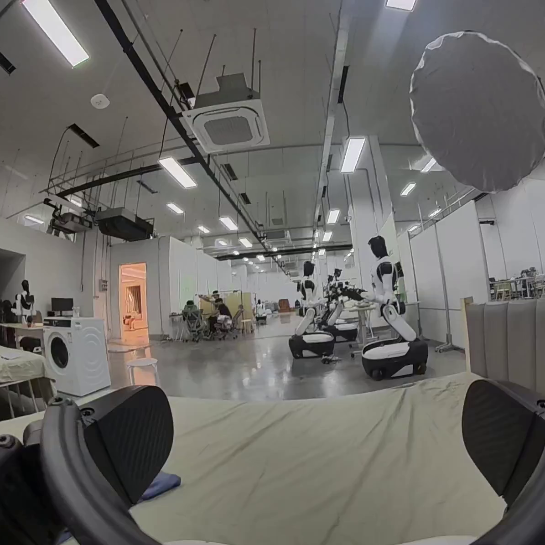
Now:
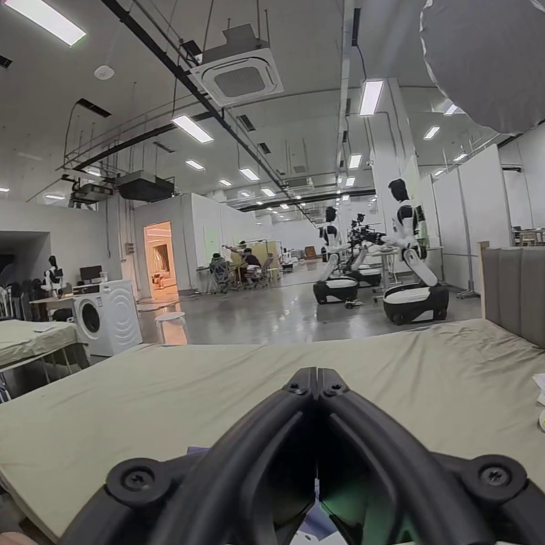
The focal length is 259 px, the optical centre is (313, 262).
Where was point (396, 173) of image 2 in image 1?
[373, 229]
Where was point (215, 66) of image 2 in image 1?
[207, 112]
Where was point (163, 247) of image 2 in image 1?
[136, 289]
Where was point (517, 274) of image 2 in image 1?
[504, 327]
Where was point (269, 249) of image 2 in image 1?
[243, 300]
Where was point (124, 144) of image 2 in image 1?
[109, 179]
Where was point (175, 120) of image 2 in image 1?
[161, 161]
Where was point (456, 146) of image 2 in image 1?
[431, 202]
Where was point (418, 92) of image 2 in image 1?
[397, 150]
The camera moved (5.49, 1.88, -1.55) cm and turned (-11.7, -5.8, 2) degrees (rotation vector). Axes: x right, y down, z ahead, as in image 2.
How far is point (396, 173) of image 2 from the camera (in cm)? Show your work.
Same point in image 1: (373, 229)
Lens distortion: too large to triangulate
Estimated depth ~ 614.1 cm
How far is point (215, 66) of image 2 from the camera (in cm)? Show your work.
Same point in image 1: (207, 112)
Lens distortion: too large to triangulate
Estimated depth ~ 246.0 cm
